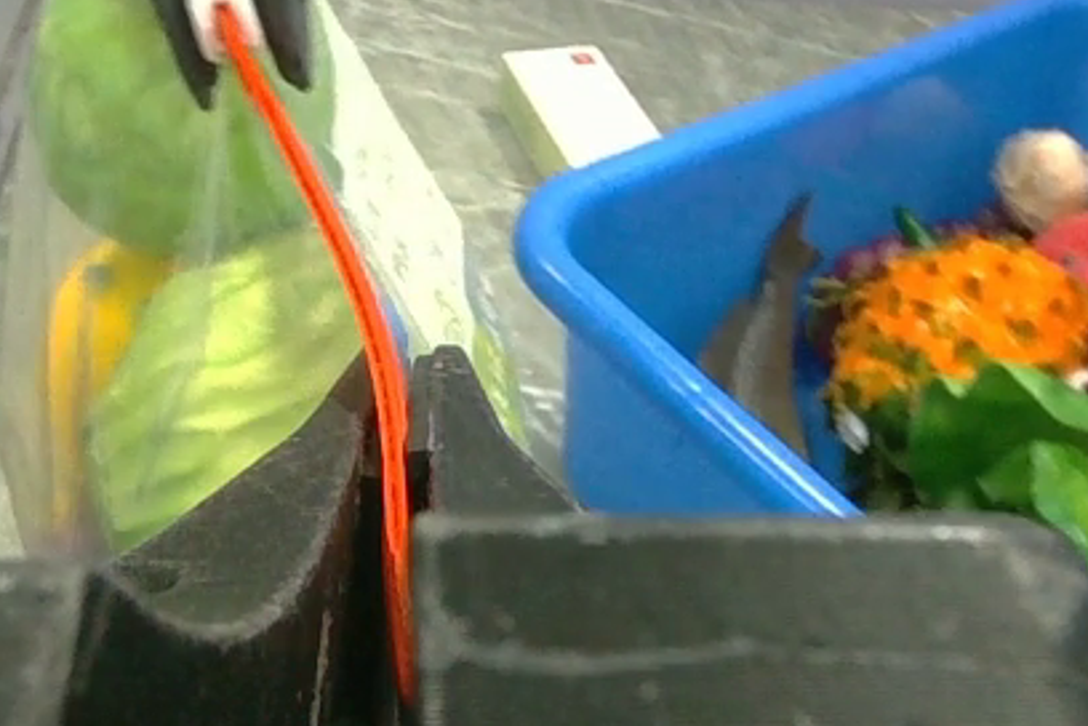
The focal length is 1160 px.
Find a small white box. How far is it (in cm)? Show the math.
Pixel: (577, 116)
Endpoints: (513, 122), (623, 81)
Span in the image = √((623 - 513)² + (122 - 81)²) = 117 px
Physical span ≈ 6.4 cm
Depth = focal length × physical span / span in the image = 1160 × 6.4 / 117 = 63.5 cm
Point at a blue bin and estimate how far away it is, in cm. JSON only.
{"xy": [649, 228], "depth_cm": 42.3}
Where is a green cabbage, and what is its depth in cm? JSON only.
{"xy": [129, 142], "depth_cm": 21.7}
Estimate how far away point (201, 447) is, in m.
0.199
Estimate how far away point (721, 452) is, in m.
0.320
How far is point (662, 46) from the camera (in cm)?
73.4
